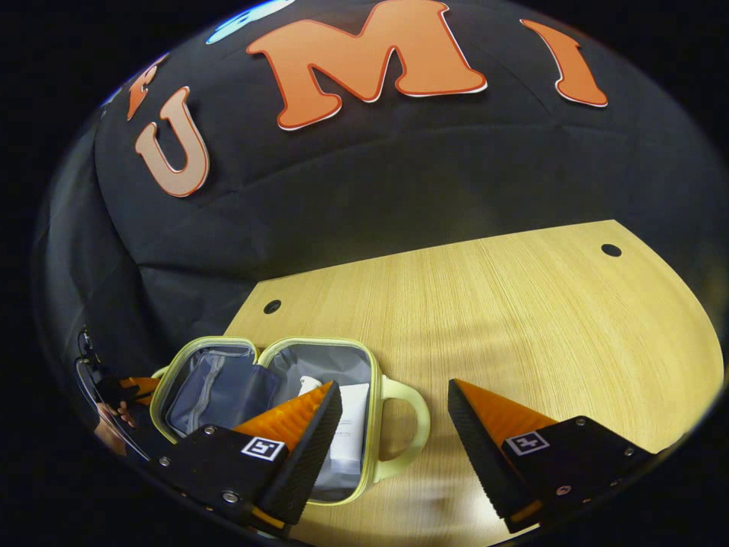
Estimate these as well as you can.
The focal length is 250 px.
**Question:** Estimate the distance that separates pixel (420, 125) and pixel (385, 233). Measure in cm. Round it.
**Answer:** 27

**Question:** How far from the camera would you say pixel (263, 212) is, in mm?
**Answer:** 476

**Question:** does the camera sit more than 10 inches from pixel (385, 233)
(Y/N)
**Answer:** Y

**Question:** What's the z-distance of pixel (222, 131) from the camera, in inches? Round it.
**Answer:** 13

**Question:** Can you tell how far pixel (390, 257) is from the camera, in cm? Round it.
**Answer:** 58

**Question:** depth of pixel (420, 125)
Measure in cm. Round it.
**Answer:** 32

